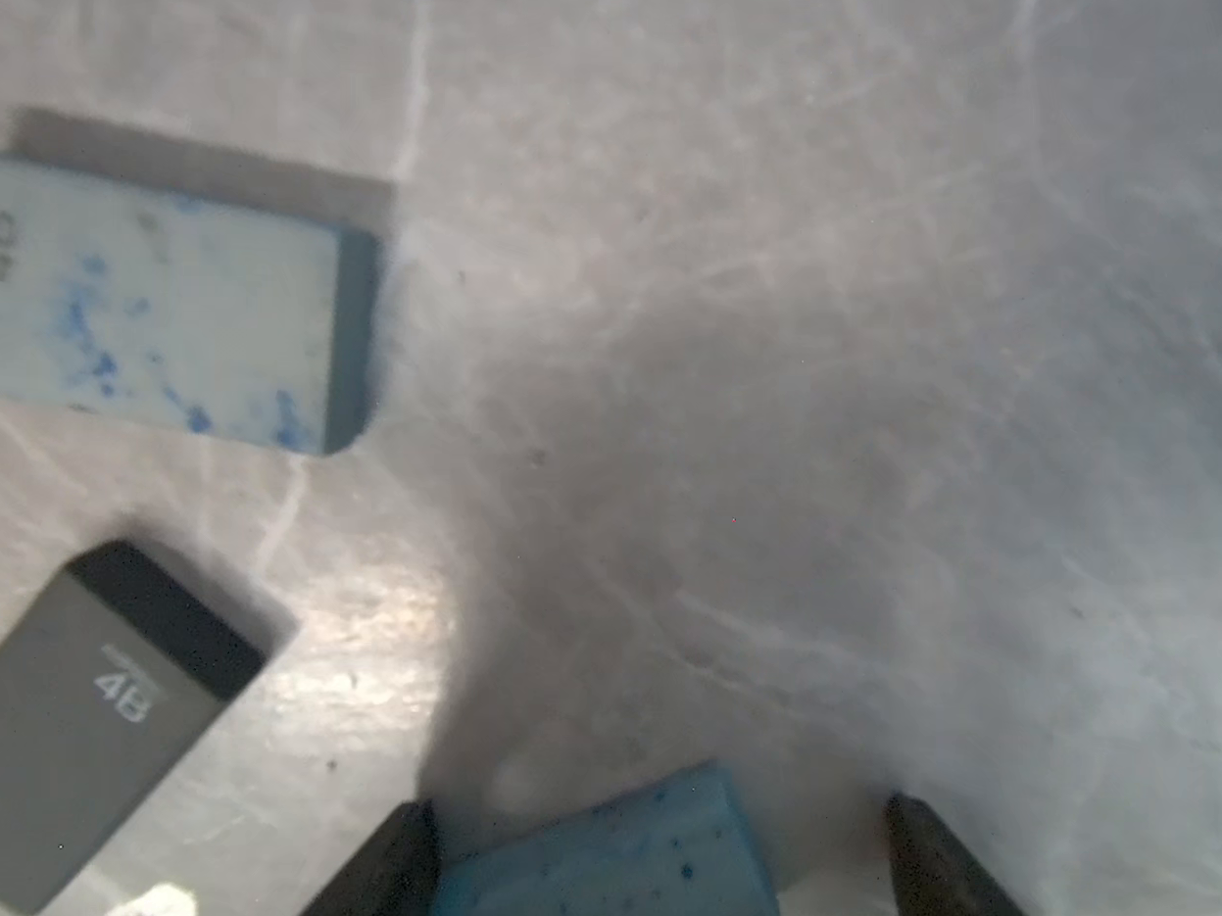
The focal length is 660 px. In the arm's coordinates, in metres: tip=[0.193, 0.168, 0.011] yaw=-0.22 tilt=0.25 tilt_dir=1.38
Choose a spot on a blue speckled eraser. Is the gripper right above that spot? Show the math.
Blue speckled eraser: pixel (610, 906)
Going straight down, the gripper lands at: (668, 839)
Error right in the picture ~ -0.007 m
Error up in the picture ~ -0.005 m
Picture right, in the arm's axes = (cos(yaw), sin(yaw)) = (cos(-0.22), sin(-0.22)) = (0.976, -0.218)
Picture up, in the arm's axes = (-sin(yaw), cos(yaw)) = (0.218, 0.976)
Move = error right * picture right + error up * picture up = -0.007 * (0.976, -0.218) + (-0.005) * (0.218, 0.976) = (-0.008, -0.003) m
New position = tip + move = (0.193, 0.168) + (-0.008, -0.003) = (0.185, 0.165) m
Distance to move = sqrt((-0.008)**2 + (-0.003)**2) = 0.009 m
Lined up (within 0.02 m)? 0.009 < 0.02, so yes
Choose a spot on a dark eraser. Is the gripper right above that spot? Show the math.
Dark eraser: pixel (71, 723)
Going straight down, the gripper lands at: (668, 839)
Error right in the picture ~ -0.075 m
Error up in the picture ~ 0.022 m
Picture right, in the arm's axes = (cos(yaw), sin(yaw)) = (cos(-0.22), sin(-0.22)) = (0.976, -0.218)
Picture up, in the arm's axes = (-sin(yaw), cos(yaw)) = (0.218, 0.976)
Move = error right * picture right + error up * picture up = -0.075 * (0.976, -0.218) + 0.022 * (0.218, 0.976) = (-0.068, 0.038) m
New position = tip + move = (0.193, 0.168) + (-0.068, 0.038) = (0.125, 0.206) m
Distance to move = sqrt((-0.068)**2 + 0.038**2) = 0.078 m
Lined up (within 0.02 m)? 0.078 >= 0.02, so no
